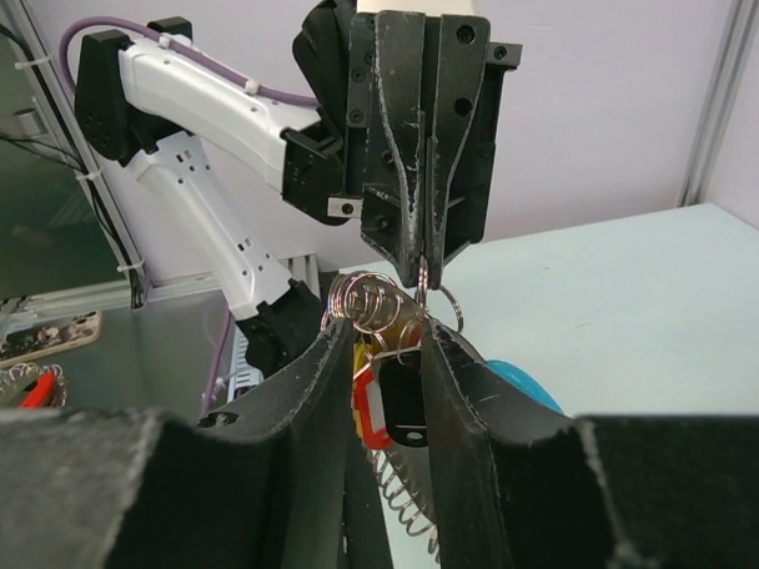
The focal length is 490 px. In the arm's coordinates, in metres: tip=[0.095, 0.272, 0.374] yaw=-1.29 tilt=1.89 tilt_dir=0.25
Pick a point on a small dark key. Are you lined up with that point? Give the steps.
Small dark key: pixel (397, 372)
Going straight down, the gripper lands at: (397, 413)
Error right in the picture ≈ 0.001 m
Error up in the picture ≈ 0.008 m
Picture right, in the arm's axes = (cos(yaw), sin(yaw)) = (cos(-1.29), sin(-1.29)) = (0.277, -0.961)
Picture up, in the arm's axes = (-sin(yaw), cos(yaw)) = (0.961, 0.277)
Move = error right × picture right + error up × picture up = 0.001 × (0.277, -0.961) + 0.008 × (0.961, 0.277) = (0.008, 0.001) m
Goal = tip + move = (0.095, 0.272) + (0.008, 0.001) = (0.103, 0.273) m
Length of the move = √(0.008² + 0.001²) = 0.008 m
Lined up (within 0.02 m)? 0.008 < 0.02, so yes
